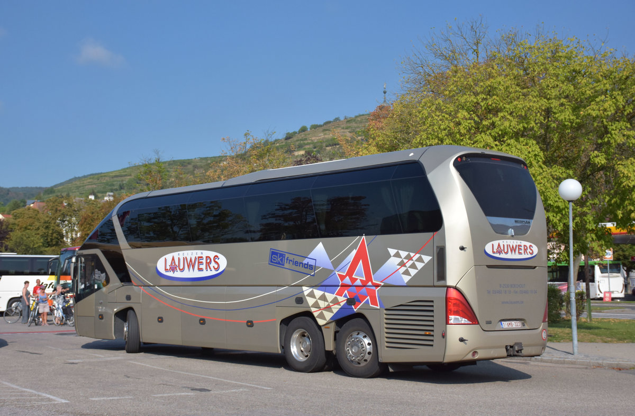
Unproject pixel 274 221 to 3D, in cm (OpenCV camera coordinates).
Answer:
(-86, 27, 1280)

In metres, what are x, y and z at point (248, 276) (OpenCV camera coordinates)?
(-1.43, 1.40, 13.25)

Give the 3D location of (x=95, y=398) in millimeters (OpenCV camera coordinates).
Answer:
(-2980, 2561, 8609)

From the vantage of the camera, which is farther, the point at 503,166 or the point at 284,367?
the point at 284,367

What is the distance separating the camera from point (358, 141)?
4494cm

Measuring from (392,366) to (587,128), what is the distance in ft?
37.4

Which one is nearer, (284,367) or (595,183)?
(284,367)

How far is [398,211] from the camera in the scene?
10734mm

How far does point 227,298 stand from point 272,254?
1.73 m

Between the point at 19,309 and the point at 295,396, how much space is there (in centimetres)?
2985

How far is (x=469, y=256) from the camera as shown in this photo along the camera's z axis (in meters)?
10.0

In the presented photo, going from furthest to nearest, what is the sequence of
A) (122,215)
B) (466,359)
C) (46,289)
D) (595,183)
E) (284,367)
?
(46,289)
(595,183)
(122,215)
(284,367)
(466,359)

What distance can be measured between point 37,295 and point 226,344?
1810 centimetres

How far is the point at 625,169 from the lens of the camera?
16.6 m

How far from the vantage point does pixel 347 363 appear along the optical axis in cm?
1131

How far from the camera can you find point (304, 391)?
9.49 meters

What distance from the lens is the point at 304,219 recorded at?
40.2 ft

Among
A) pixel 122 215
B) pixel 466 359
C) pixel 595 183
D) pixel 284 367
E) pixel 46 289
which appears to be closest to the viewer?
pixel 466 359

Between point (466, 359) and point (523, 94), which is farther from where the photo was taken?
point (523, 94)

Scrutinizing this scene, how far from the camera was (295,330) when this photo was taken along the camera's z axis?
486 inches

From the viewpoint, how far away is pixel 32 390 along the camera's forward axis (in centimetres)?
938

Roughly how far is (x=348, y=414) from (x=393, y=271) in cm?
358

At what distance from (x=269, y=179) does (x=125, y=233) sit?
5.14m
